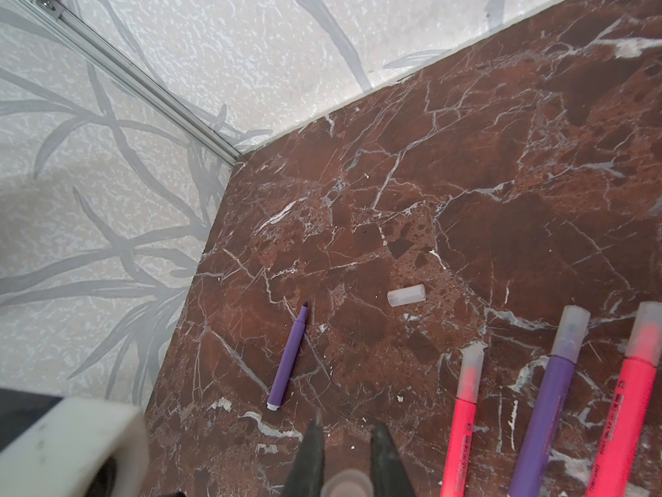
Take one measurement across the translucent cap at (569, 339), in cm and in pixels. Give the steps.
Real size ≈ 3.6 cm
Edge pixels: (564, 357), (579, 307)
Size in pixels = √((579 - 564)² + (357 - 307)²) = 52 px
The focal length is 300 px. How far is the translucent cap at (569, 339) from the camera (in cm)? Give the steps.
Distance = focal length · real size / size in pixels = 300 · 3.6 / 52 = 20.8 cm
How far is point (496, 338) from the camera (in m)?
0.252
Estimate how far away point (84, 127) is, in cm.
54.4
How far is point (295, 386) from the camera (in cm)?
35.7
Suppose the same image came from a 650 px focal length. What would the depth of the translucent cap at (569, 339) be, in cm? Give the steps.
Distance = focal length · real size / size in pixels = 650 · 3.6 / 52 = 45.0 cm
